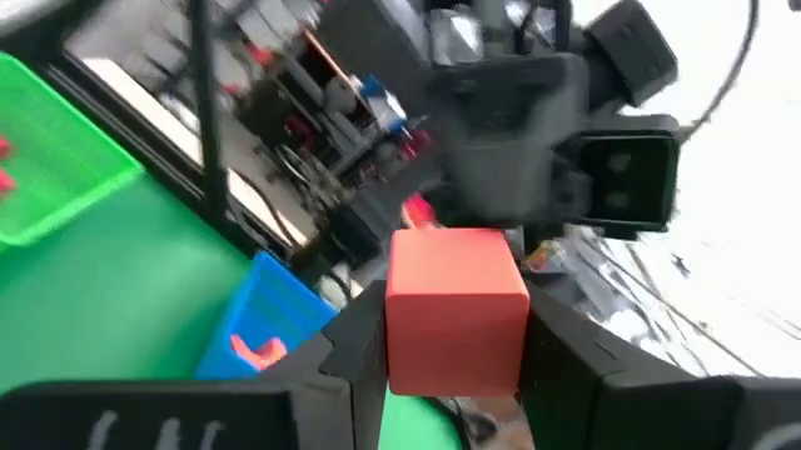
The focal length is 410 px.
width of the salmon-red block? approx. 3.0 cm
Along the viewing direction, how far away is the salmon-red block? approx. 8.4 cm
